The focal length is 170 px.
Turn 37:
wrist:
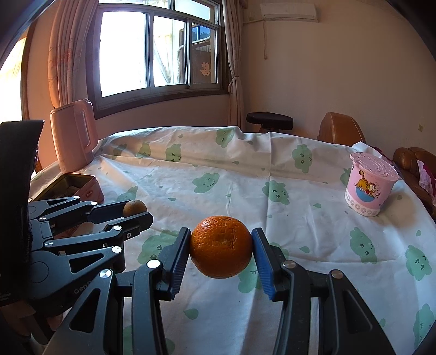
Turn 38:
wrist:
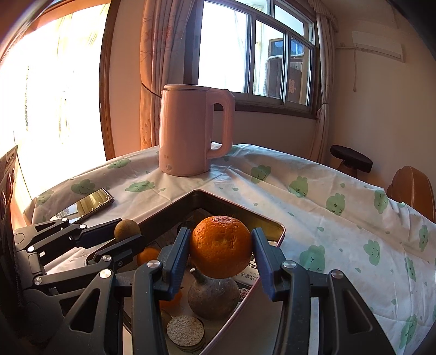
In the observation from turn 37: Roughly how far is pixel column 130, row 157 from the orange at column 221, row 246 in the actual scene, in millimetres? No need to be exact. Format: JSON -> {"answer_mm": 391}
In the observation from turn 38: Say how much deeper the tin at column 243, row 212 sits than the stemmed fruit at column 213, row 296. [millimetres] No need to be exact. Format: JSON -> {"answer_mm": 111}
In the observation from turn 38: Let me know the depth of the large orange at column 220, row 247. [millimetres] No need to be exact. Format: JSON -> {"answer_mm": 98}
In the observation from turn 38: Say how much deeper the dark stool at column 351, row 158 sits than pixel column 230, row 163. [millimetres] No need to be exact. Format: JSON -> {"answer_mm": 967}
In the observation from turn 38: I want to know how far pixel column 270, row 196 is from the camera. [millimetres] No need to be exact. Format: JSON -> {"answer_mm": 323}
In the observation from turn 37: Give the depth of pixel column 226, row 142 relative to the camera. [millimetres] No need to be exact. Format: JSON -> {"answer_mm": 353}
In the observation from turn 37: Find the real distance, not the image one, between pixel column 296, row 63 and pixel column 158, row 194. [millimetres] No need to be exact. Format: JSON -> {"answer_mm": 2416}
